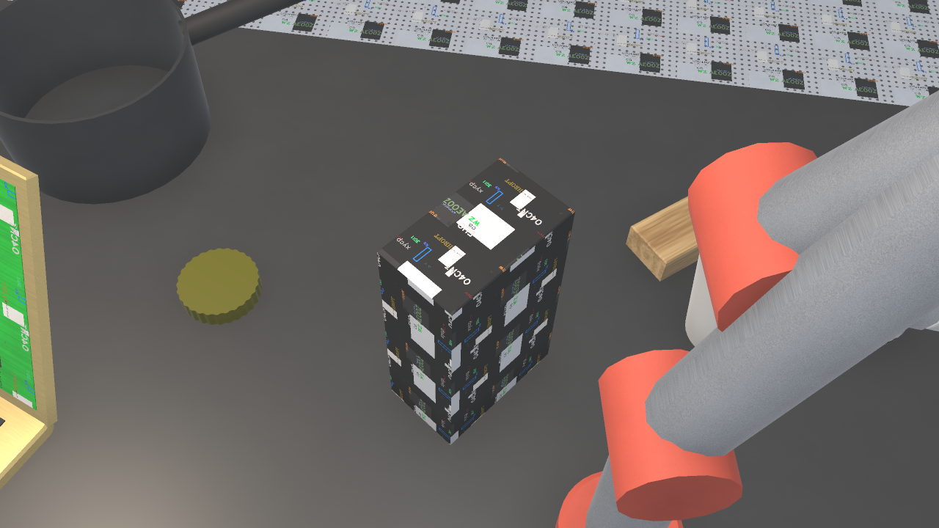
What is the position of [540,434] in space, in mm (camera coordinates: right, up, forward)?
(49, -118, 607)

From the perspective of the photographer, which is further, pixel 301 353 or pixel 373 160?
pixel 373 160

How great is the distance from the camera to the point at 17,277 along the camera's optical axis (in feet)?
1.729

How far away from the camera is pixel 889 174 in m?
0.287

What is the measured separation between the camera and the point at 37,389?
575 mm

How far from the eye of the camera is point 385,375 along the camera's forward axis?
631mm

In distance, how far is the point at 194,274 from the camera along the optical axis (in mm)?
661

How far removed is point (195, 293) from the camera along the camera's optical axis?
2.137 feet

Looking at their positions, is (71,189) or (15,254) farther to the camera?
(71,189)

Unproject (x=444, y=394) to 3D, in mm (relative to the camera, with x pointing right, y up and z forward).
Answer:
(-15, -82, 547)

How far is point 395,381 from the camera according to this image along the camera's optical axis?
1.983 ft

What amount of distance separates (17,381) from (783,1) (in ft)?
7.474

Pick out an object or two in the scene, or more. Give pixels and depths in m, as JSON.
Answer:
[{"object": "box", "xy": [473, 295], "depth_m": 0.472}]

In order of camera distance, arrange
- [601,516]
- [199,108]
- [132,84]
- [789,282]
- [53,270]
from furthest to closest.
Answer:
[132,84] → [199,108] → [53,270] → [601,516] → [789,282]

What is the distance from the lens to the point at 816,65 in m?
2.231

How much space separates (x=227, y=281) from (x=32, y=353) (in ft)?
0.479

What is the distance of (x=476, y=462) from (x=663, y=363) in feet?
0.707

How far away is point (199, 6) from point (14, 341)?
1.943 meters
